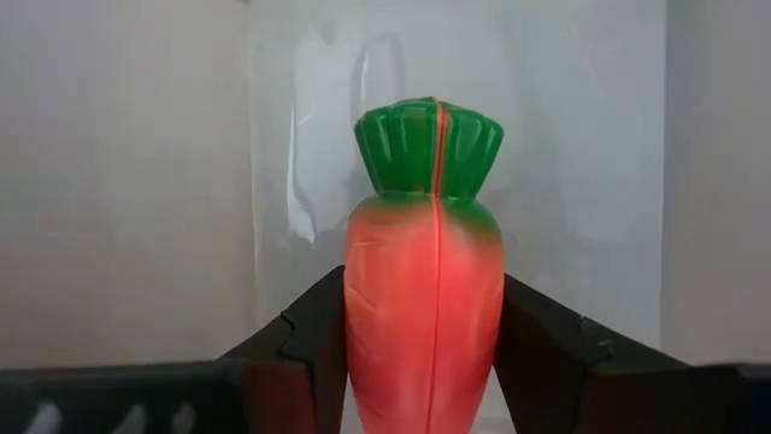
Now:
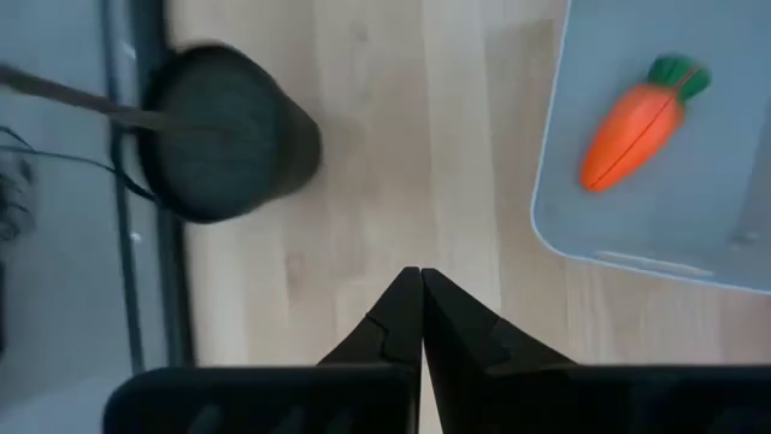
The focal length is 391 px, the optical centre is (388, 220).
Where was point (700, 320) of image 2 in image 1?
out of view
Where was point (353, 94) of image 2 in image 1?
out of view
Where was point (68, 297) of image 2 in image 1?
out of view
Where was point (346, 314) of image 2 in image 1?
out of view
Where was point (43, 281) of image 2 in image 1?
out of view
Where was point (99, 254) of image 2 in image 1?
out of view
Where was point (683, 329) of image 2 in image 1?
out of view
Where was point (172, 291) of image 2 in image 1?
out of view
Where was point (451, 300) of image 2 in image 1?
on the gripper
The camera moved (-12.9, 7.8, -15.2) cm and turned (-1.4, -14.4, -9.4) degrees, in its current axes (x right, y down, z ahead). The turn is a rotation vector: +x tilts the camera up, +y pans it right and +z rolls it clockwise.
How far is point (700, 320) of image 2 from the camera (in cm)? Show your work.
In image 1: out of view, so can't triangulate
Depth ~ 26.0 cm
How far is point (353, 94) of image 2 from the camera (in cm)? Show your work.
In image 1: out of view, so can't triangulate
Depth ~ 32.9 cm
